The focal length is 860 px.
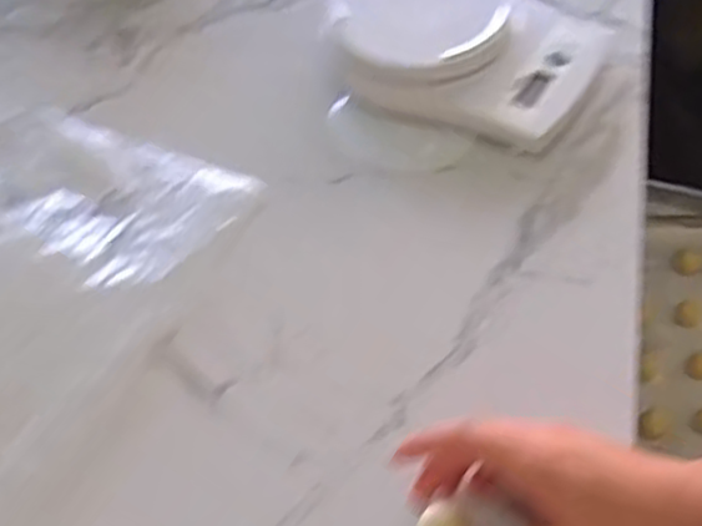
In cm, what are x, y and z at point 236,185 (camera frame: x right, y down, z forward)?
(-7.3, -5.0, 59.4)

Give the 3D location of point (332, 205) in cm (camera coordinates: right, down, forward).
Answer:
(-1.1, -3.7, 57.6)

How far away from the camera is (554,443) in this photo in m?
0.399

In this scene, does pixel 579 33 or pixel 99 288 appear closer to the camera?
pixel 99 288

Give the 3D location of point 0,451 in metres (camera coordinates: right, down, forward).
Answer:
(-0.188, 0.104, 0.497)

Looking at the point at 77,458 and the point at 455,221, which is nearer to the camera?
the point at 77,458

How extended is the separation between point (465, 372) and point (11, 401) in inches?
10.10

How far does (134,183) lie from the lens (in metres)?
0.612

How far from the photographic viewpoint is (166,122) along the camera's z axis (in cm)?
64.5

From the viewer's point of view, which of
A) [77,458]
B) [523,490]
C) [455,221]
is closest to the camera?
[523,490]

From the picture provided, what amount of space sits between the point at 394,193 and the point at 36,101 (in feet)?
0.881

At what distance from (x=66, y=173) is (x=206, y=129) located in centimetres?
9.6

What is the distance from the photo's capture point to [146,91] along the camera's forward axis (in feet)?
2.180

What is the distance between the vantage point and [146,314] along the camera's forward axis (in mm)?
539

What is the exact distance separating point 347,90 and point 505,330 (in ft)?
0.718

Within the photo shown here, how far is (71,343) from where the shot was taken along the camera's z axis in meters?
0.535

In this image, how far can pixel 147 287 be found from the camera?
551mm

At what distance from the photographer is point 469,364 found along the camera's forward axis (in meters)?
0.494

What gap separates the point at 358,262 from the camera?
21.29 inches

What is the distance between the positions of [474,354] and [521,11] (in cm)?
27.3

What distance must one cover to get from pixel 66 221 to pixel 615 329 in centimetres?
35.5

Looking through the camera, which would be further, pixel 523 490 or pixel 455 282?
pixel 455 282

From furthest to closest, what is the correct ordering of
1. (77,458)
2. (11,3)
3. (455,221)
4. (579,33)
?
1. (11,3)
2. (579,33)
3. (455,221)
4. (77,458)
